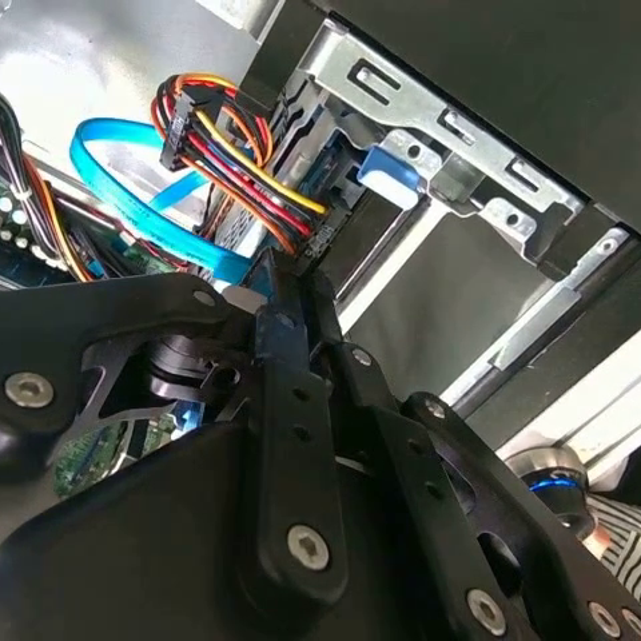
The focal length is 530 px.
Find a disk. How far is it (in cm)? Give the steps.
Position in the image: (391, 174)
Edge pixels: (363, 161), (420, 196)
Span in the image = √((420 - 363)² + (196 - 161)²) = 67 px
Physical span ≈ 1.8 cm
Distance = focal length × physical span / span in the image = 530 × 1.8 / 67 = 14.2 cm
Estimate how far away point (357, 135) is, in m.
0.142
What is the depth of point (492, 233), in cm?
21.6
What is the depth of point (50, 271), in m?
0.301
